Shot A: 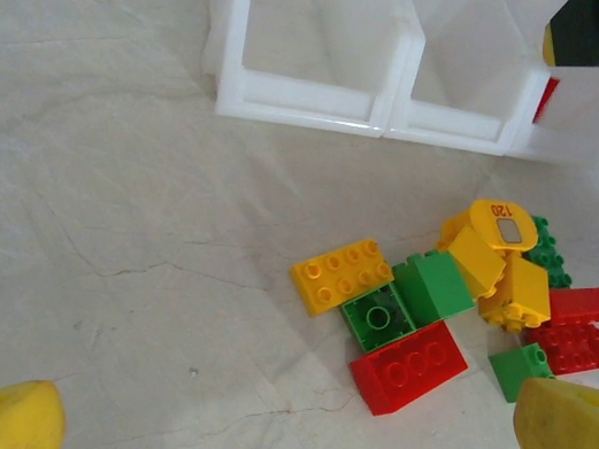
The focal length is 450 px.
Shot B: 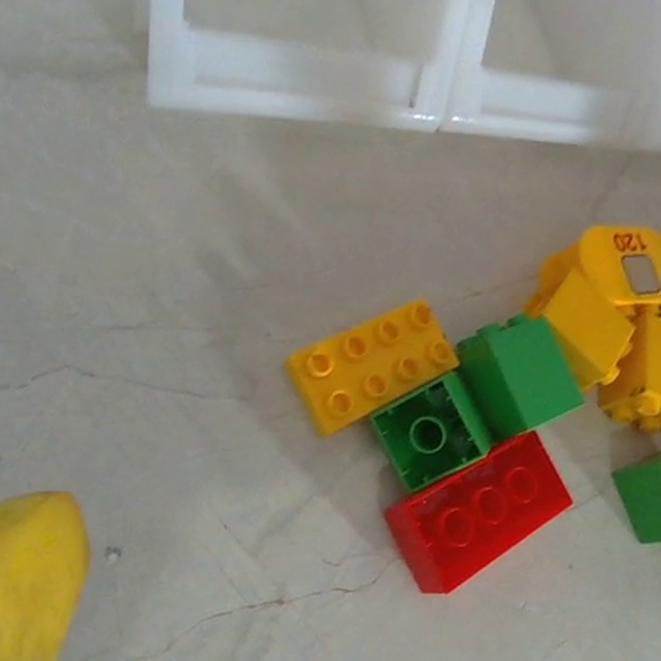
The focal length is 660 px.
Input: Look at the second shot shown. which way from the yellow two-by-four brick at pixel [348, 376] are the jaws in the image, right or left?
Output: right
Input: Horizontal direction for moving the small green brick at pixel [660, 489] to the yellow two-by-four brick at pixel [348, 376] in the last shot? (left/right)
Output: left
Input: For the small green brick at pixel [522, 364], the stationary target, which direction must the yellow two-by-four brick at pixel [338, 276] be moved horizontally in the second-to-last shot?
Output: right
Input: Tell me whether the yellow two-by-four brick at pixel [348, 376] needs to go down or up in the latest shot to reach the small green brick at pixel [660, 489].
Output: down
